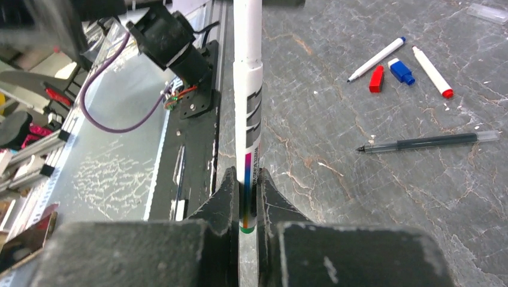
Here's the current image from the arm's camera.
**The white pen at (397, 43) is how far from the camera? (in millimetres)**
320

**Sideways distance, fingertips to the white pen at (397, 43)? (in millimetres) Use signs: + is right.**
182

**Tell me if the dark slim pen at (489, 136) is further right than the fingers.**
Yep.

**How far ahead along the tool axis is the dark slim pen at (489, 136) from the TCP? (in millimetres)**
67

